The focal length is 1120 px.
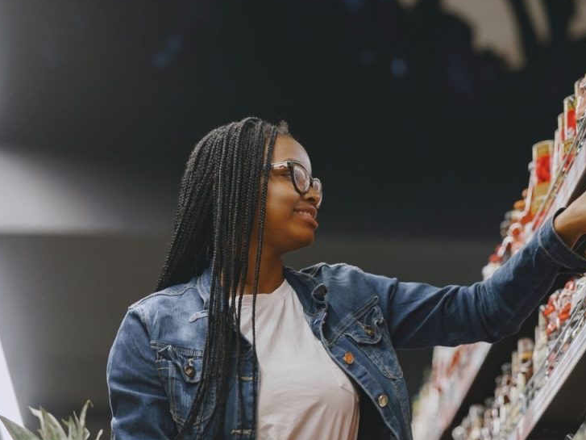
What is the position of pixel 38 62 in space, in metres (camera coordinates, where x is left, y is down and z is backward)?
(1.18, -0.73, -5.22)

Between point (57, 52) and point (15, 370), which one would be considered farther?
point (15, 370)

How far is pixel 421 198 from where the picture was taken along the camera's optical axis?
5851 mm

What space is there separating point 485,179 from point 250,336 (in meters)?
3.81

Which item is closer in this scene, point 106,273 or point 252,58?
point 252,58

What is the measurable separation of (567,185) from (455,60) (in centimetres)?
287

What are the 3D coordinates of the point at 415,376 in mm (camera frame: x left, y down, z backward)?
(-857, 1094, -7809)

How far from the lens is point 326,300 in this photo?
2258 millimetres

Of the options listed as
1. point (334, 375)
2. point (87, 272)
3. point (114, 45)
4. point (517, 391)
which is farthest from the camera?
point (87, 272)

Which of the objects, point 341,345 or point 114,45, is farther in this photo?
point 114,45

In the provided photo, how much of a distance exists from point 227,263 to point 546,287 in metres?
0.64

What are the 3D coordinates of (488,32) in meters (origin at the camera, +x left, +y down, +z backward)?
(-0.92, -0.88, -5.30)

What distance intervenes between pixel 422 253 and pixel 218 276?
3913mm

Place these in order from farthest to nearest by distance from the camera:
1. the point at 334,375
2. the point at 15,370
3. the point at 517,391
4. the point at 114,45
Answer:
the point at 15,370
the point at 114,45
the point at 517,391
the point at 334,375

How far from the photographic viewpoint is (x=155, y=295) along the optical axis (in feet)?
7.38

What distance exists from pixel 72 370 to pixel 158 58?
3.19 meters

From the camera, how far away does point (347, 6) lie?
5092mm

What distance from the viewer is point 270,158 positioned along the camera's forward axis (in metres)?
2.30

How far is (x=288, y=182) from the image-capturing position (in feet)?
7.48

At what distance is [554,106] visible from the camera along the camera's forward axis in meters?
5.50

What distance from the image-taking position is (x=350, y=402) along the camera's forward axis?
6.83 feet

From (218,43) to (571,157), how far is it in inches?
113

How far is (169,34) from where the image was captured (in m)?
5.11
